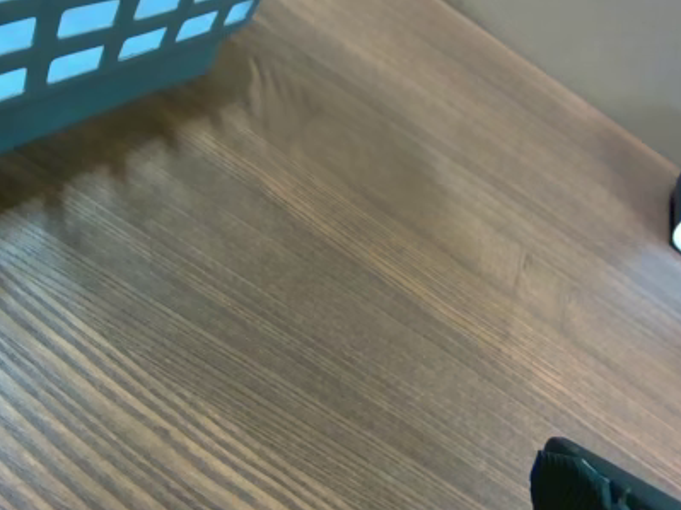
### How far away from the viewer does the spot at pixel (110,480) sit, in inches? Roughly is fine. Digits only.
7

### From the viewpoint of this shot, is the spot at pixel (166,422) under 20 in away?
yes

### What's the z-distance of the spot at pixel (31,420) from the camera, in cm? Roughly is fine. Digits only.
18

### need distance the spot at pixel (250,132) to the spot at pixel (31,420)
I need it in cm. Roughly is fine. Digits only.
20

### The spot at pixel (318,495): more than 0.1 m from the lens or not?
yes

